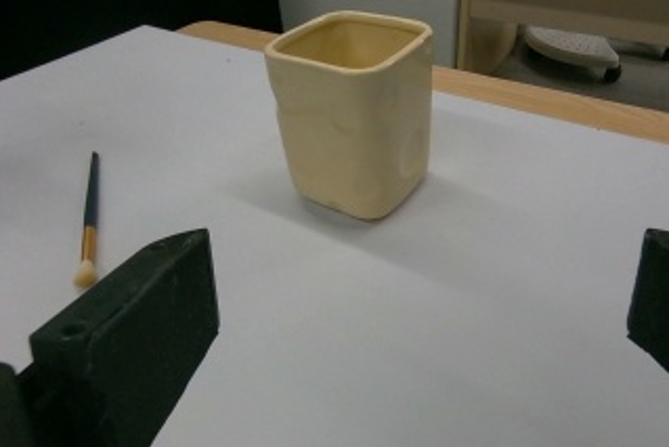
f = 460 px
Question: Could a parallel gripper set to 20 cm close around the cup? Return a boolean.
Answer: True

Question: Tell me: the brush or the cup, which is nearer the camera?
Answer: The cup

